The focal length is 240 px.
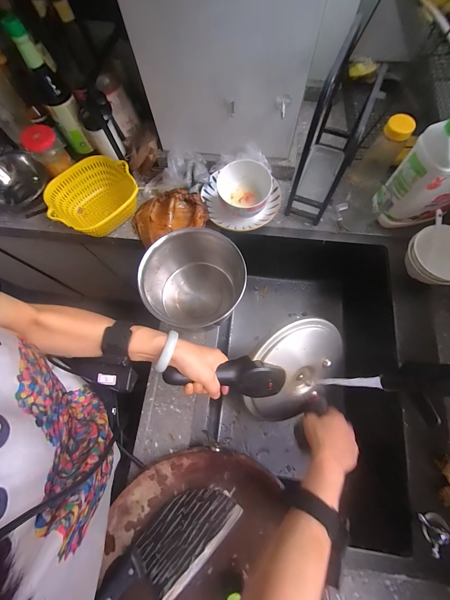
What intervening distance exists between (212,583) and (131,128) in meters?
0.884

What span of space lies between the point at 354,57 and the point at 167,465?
1.023 meters

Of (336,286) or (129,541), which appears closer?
(129,541)

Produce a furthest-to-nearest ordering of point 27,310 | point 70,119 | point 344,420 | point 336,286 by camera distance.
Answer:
1. point 336,286
2. point 70,119
3. point 344,420
4. point 27,310

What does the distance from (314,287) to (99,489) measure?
672 mm

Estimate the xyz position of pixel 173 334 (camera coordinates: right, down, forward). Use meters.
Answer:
(-0.074, 0.050, 0.349)

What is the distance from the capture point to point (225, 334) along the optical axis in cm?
67.5

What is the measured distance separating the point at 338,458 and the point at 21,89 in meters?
0.986

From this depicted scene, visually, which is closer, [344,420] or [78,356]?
[78,356]

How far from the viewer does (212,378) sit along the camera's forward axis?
348mm

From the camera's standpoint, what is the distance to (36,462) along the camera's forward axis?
203mm

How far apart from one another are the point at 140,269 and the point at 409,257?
514 mm

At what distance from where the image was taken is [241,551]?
0.358 meters

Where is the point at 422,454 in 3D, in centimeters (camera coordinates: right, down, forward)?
(35.6, 27.9, 43.7)

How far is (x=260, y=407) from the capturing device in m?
0.463

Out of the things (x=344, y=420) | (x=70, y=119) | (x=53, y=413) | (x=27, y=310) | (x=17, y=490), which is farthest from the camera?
(x=70, y=119)

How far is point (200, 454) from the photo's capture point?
0.402 m

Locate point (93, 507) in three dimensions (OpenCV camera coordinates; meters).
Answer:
(-0.134, 0.212, 0.247)

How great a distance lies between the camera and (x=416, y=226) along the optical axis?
1.707ft

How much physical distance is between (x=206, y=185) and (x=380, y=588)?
2.594ft

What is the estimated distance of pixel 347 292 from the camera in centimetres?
68.9

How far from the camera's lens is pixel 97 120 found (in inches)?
20.98

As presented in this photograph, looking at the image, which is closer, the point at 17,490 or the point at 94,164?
the point at 17,490
